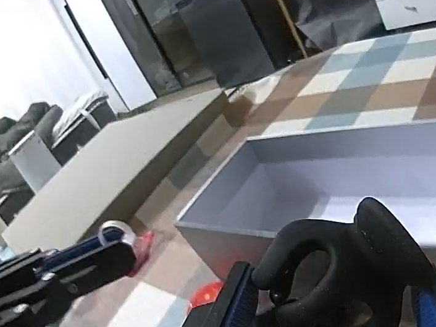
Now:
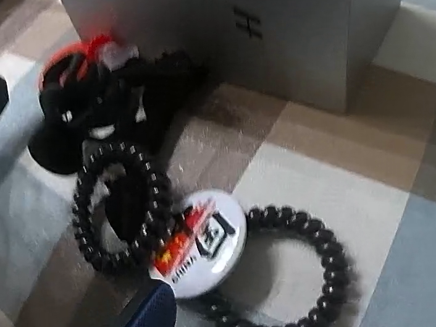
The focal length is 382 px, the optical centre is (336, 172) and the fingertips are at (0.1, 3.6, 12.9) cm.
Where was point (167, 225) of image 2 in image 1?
out of view
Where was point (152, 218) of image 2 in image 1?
out of view
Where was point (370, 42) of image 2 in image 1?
out of view
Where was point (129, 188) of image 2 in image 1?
out of view
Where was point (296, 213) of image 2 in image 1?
out of view
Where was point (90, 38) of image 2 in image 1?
[228, 280]
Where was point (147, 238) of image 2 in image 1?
out of view
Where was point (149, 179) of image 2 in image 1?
out of view
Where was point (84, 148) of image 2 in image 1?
out of view
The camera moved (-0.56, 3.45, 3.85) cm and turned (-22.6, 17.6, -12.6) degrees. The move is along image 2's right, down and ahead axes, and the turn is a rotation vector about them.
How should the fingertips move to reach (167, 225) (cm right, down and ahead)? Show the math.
In image 1: out of view, so can't triangulate
Depth by eye ≈ 12.9 cm
Right of the camera ≈ -6.2 cm
Down from the camera ≈ 1.9 cm
Offset = (right, down, depth) − fingertips = (-6.2, 1.9, 12.9) − (0.1, 3.6, 12.9) = (-6.3, -1.7, 0.0) cm
Between the fingers? no
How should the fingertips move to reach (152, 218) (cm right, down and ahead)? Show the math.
In image 1: out of view, so can't triangulate
Depth by eye ≈ 12.5 cm
Right of the camera ≈ -6.6 cm
Down from the camera ≈ 1.6 cm
Offset = (right, down, depth) − fingertips = (-6.6, 1.6, 12.5) − (0.1, 3.6, 12.9) = (-6.7, -2.0, -0.4) cm
Between the fingers? no
